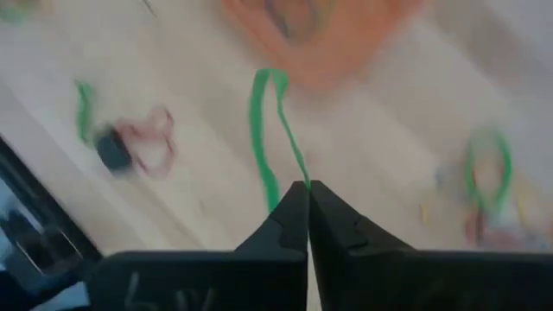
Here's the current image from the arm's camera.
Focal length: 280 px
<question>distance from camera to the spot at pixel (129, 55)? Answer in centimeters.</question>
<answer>31.3 cm</answer>
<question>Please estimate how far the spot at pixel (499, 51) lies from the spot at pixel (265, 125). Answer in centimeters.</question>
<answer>24.4 cm</answer>
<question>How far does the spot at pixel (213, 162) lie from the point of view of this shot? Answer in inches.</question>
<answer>11.8 in</answer>
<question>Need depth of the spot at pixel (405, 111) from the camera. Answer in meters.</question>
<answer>0.282 m</answer>
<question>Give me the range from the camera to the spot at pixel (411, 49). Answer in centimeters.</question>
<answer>28.4 cm</answer>
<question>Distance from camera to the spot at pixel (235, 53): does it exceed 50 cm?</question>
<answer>no</answer>
